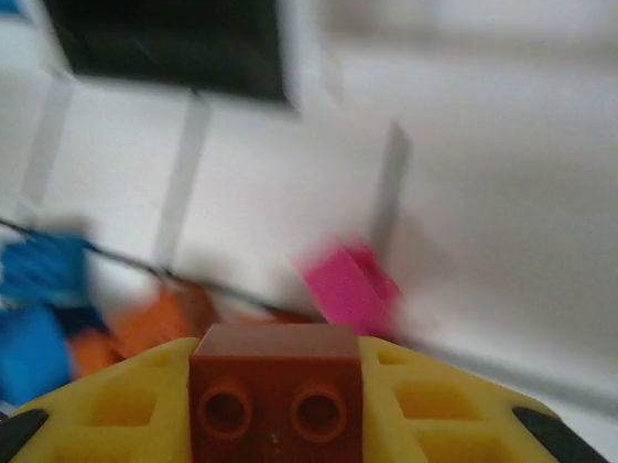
Q: how far forward must the claw go to be level with the blue lego at x=43, y=265
A: 10.9 centimeters
Q: The pink lego at x=355, y=294: nearer than 3 centimeters to the end effector's fingertips? (yes/no)
A: No
Q: Would you say the blue lego at x=43, y=265 is left or right of the gripper?
A: Left
Q: How far am I from the orange-brown brick at x=277, y=394, measured at the fingertips?
A: 2.2 centimeters
